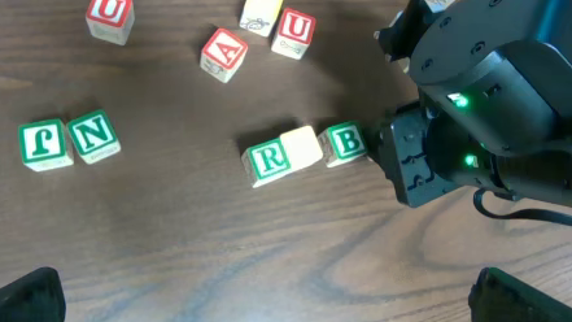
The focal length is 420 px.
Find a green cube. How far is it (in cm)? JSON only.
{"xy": [92, 134], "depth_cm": 31.6}
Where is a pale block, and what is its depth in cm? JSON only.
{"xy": [265, 0], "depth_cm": 37.6}
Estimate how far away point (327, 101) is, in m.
0.40
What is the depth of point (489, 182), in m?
0.25
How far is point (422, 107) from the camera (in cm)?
28.7
